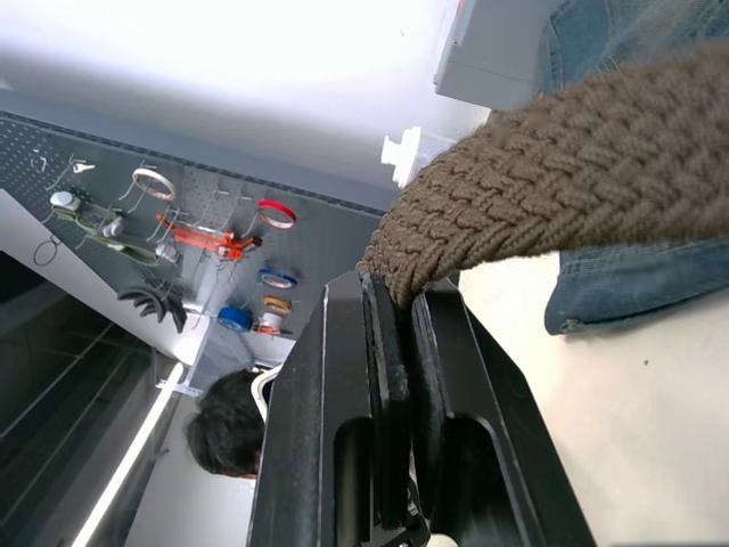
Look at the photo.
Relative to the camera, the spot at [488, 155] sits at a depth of 7.2 centimetres.
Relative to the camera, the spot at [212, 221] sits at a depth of 101.4 centimetres.
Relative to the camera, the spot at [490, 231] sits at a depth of 6.8 centimetres.
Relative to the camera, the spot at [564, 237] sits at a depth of 6.5 centimetres.
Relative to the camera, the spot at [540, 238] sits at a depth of 6.5 centimetres.
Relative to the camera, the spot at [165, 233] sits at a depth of 105.9 centimetres.
